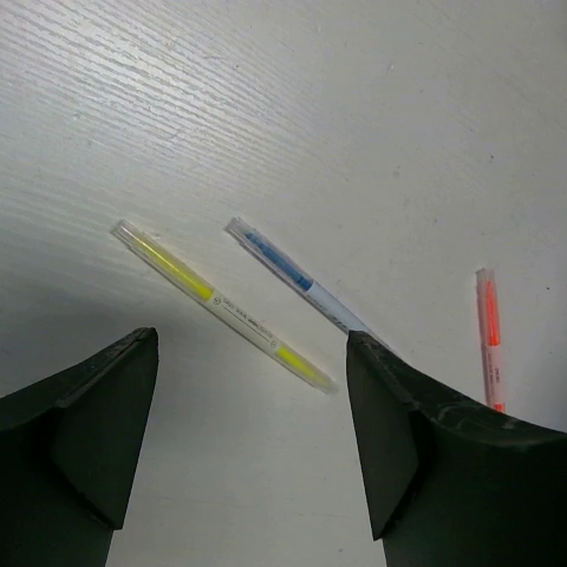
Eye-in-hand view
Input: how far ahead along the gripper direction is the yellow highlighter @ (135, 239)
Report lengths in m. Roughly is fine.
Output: Estimated 0.07 m.
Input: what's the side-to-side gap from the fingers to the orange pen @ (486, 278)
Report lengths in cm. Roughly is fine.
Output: 15 cm to the right, more or less.
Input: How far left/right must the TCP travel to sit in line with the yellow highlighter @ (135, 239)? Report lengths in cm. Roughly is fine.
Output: Probably 5 cm to the left.
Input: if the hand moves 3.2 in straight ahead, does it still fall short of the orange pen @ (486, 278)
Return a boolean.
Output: True
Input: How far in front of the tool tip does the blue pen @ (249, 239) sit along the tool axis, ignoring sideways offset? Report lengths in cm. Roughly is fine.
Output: It's 8 cm.
